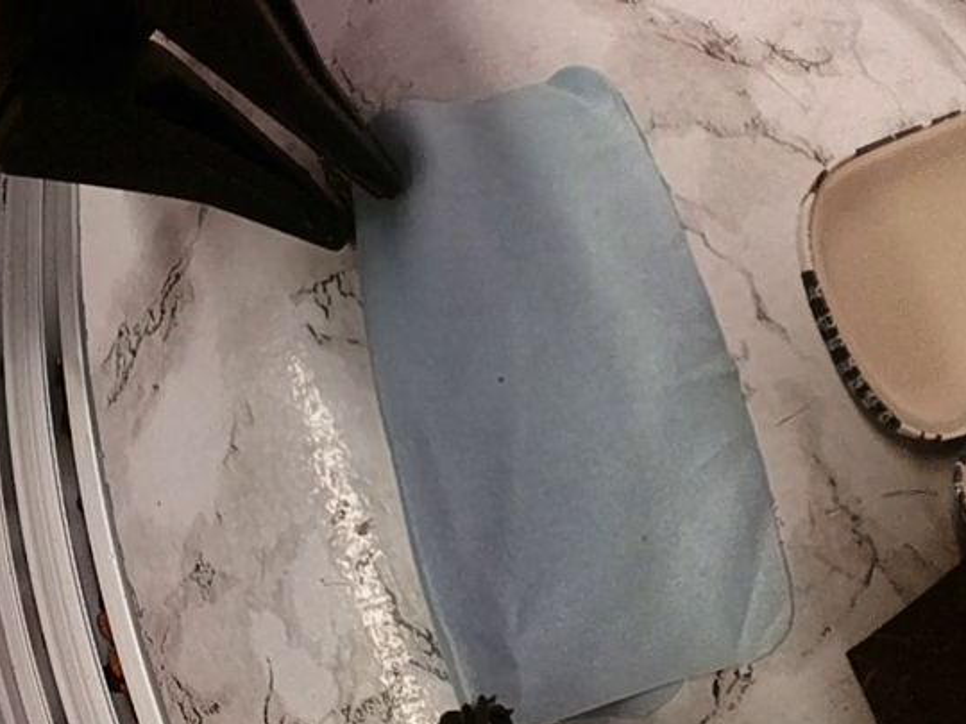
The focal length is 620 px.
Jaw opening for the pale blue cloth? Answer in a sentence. My estimate is 7.2 cm.
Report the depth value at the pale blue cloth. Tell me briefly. Depth: 11.8 cm.
